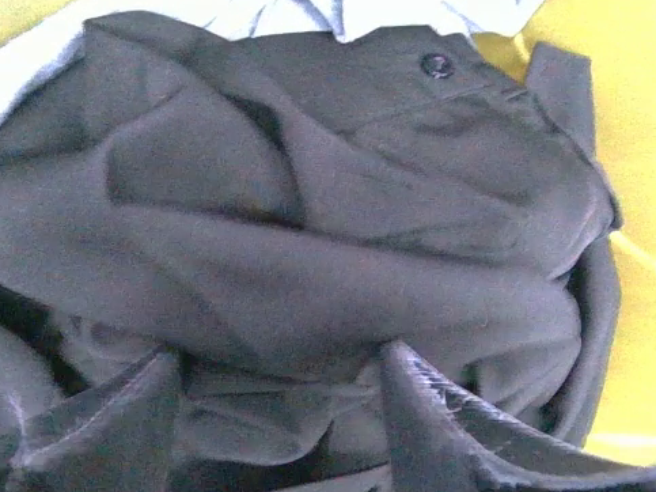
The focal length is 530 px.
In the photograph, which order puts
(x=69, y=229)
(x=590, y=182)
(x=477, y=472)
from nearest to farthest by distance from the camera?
(x=477, y=472)
(x=69, y=229)
(x=590, y=182)

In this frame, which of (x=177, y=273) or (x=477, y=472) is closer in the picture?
(x=477, y=472)

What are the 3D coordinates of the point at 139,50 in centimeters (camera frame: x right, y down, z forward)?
(-4.6, -4.8, 12.9)

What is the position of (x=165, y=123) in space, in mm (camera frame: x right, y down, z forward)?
(-39, -29, 124)

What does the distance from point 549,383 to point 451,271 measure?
65 millimetres

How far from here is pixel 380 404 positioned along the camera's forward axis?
0.176 m

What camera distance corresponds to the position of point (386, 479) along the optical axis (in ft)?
0.593

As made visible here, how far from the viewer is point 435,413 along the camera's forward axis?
92 mm

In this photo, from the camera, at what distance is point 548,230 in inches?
6.21

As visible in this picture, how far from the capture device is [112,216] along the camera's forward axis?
0.392 feet

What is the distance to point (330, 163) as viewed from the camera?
0.140 metres

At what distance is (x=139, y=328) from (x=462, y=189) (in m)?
0.094

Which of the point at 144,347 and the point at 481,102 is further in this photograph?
the point at 481,102

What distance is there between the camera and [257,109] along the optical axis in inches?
5.42

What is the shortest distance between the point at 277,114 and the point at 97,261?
5.8 cm

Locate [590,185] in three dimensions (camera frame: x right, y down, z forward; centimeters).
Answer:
(8.3, -1.9, 17.1)

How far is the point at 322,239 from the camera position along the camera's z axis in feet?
0.433

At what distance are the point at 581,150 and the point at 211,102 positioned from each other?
12.7 cm

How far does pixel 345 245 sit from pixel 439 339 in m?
0.038

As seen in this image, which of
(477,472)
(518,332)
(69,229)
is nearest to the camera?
(477,472)

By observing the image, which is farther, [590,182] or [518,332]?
[590,182]

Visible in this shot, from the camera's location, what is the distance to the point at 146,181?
12.4 centimetres

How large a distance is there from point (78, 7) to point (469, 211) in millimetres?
121
